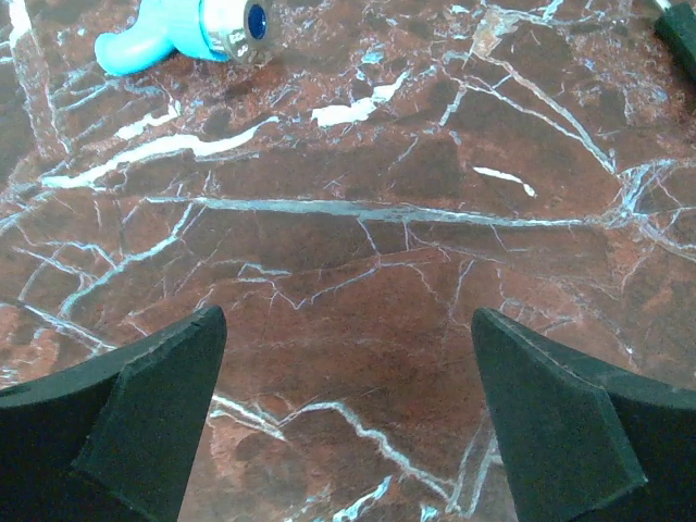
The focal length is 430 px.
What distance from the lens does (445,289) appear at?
0.632 ft

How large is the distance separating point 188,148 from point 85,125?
2.39 inches

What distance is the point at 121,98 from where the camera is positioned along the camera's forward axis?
0.755ft

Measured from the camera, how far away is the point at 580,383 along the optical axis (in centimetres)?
7.9

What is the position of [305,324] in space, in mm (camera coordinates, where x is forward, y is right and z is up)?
(191, -21, -27)

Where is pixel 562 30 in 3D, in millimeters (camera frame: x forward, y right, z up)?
(228, 115, 126)

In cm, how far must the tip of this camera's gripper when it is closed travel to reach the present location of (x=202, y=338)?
4.5

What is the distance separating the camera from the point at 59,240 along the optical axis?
0.685ft

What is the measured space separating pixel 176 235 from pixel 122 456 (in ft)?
0.461

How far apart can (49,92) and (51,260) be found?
9.9 centimetres

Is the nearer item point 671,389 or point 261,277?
point 671,389

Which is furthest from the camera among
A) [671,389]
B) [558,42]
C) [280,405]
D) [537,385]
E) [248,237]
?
[558,42]

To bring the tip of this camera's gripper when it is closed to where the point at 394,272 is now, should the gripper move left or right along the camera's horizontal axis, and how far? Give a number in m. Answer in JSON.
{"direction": "right", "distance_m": 0.025}

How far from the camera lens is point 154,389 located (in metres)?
0.096

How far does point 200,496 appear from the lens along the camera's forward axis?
0.570ft

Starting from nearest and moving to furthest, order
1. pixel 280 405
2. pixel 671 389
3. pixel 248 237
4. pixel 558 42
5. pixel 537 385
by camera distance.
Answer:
pixel 671 389
pixel 537 385
pixel 280 405
pixel 248 237
pixel 558 42

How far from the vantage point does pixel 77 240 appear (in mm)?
208

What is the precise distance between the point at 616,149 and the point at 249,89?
0.189 metres

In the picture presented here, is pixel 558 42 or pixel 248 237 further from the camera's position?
pixel 558 42

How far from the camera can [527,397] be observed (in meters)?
0.100

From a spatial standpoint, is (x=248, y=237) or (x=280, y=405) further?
(x=248, y=237)

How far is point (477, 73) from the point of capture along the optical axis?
224 mm

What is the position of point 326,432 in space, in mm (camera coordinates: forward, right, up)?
(178, -10, -70)

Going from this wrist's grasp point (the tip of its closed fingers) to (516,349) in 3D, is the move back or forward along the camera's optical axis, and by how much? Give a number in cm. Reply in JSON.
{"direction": "back", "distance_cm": 4.2}

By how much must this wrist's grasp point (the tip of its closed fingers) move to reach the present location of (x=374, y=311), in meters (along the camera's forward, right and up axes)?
(0.043, 0.016, -0.003)

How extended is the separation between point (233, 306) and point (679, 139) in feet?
0.755

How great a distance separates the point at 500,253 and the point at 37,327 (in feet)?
0.715
